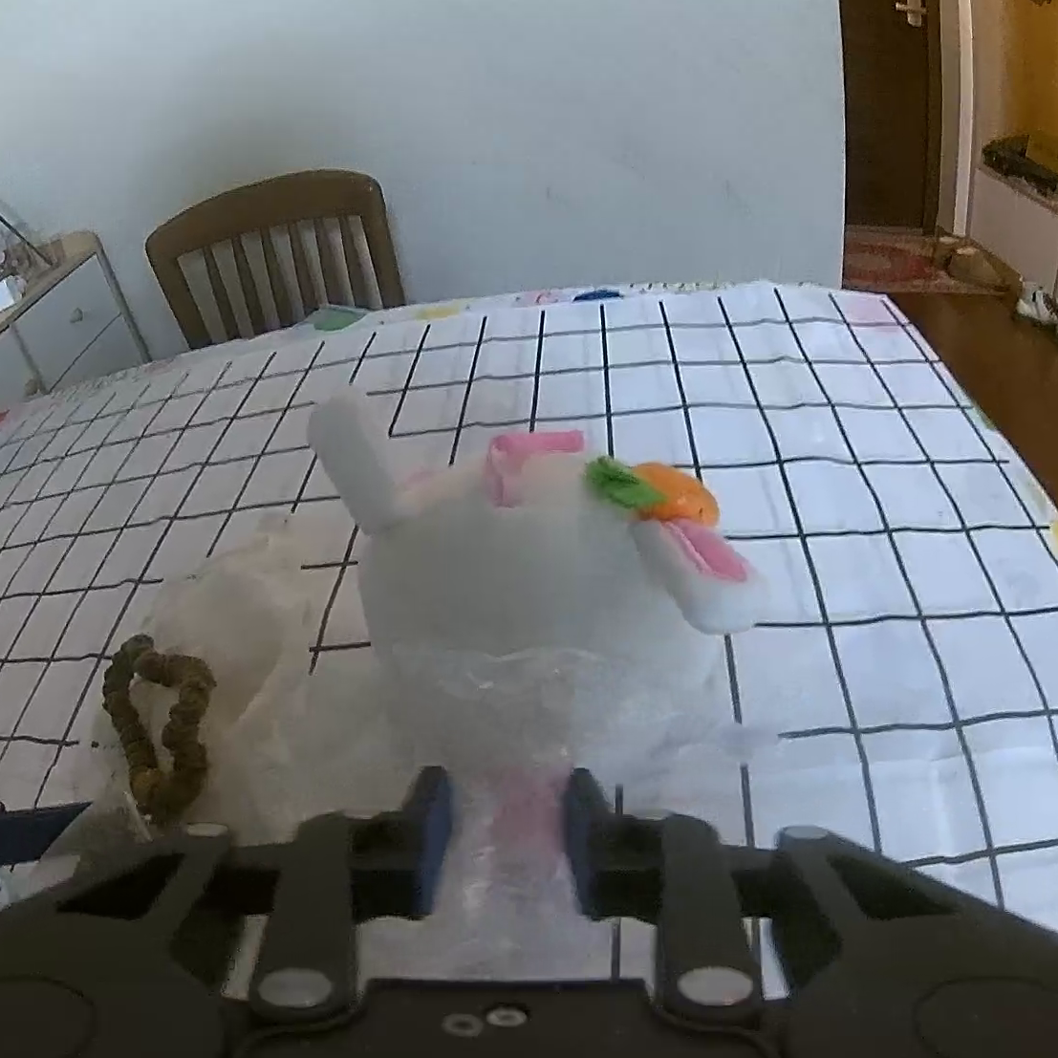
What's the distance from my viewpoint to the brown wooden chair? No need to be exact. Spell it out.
One thousand fourteen millimetres

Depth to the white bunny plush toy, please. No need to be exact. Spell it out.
One hundred sixty-six millimetres

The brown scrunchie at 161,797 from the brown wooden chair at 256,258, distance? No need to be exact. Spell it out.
One thousand seventy-four millimetres

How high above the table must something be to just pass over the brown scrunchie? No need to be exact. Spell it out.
Thirty-one millimetres

